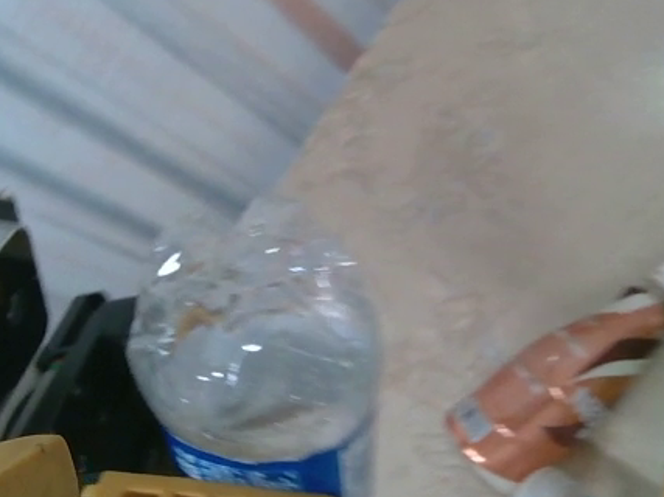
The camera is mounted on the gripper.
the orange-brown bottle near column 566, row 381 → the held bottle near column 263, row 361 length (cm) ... 23
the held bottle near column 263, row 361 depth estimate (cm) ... 15
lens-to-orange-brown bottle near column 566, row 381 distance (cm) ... 32
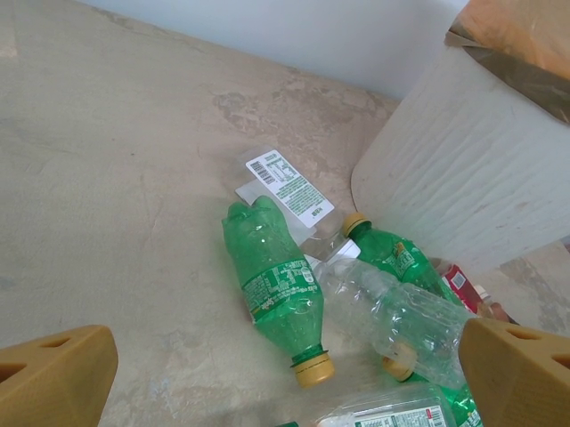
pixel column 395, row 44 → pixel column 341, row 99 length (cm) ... 14
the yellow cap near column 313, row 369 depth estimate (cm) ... 26
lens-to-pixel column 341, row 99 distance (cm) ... 61
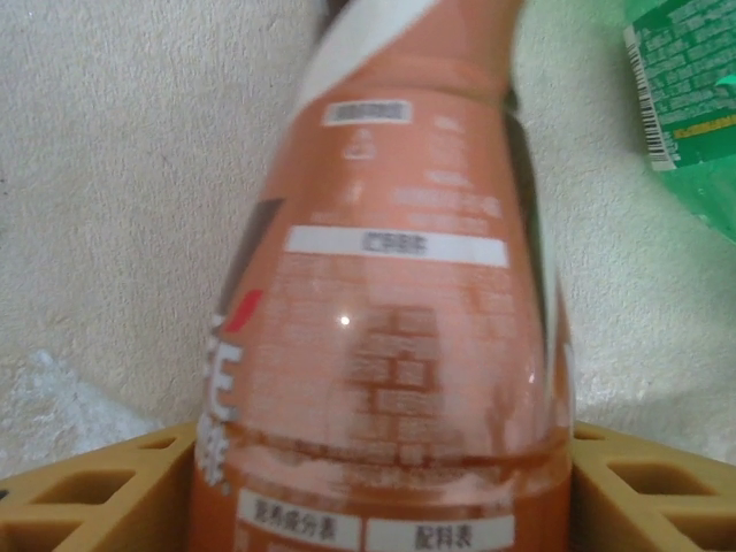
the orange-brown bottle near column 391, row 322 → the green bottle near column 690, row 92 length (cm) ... 7
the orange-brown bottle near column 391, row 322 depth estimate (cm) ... 6
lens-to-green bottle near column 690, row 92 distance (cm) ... 8
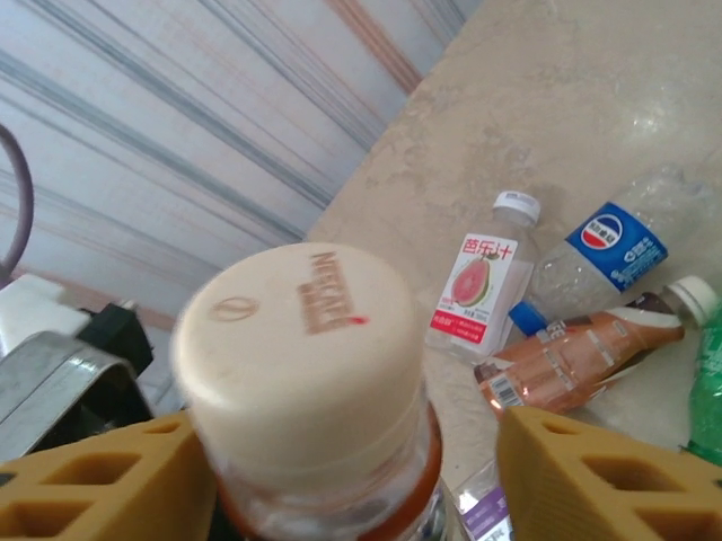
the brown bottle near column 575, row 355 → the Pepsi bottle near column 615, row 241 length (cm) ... 8
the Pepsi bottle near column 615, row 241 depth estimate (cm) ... 31
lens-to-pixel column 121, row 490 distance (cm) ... 6
